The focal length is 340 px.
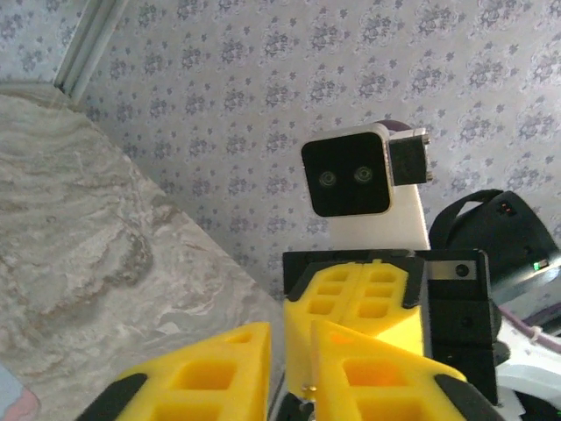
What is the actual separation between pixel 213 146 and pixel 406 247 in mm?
605

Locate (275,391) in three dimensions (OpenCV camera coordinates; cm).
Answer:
(-0.5, 30.3, 57.3)

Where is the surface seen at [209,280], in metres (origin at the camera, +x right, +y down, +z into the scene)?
(-0.127, 0.128, 0.634)

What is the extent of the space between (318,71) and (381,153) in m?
0.52

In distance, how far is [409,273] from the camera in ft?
0.44

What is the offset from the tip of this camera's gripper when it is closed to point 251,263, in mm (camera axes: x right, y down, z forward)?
(-63, 83, 672)

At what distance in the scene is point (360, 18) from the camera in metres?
0.57

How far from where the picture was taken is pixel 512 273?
7.18 inches

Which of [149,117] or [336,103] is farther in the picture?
[149,117]

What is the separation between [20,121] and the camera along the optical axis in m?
0.58

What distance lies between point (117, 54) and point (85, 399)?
641 mm

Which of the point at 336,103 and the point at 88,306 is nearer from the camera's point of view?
the point at 88,306

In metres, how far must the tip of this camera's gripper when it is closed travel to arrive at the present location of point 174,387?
0.04

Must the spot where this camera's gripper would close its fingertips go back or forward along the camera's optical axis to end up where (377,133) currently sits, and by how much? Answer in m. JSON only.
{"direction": "forward", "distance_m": 0.051}

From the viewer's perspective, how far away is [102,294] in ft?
1.57

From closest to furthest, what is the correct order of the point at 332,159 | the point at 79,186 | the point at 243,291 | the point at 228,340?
1. the point at 228,340
2. the point at 332,159
3. the point at 79,186
4. the point at 243,291

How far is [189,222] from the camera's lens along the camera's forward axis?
2.301 feet

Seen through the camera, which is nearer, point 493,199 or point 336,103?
point 493,199

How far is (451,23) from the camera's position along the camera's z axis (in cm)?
54.1

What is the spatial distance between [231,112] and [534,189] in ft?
1.84

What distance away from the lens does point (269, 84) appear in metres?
0.64

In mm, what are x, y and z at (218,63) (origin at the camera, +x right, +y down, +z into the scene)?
(-115, -281, 655)

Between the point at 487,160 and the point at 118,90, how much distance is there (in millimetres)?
742

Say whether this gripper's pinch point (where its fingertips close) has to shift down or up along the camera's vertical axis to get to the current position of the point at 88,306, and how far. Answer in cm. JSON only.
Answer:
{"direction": "down", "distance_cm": 9.3}

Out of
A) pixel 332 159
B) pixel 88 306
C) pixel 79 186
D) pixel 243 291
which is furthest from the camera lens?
pixel 243 291

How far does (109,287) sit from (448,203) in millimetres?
586

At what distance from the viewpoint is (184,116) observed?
0.71 m
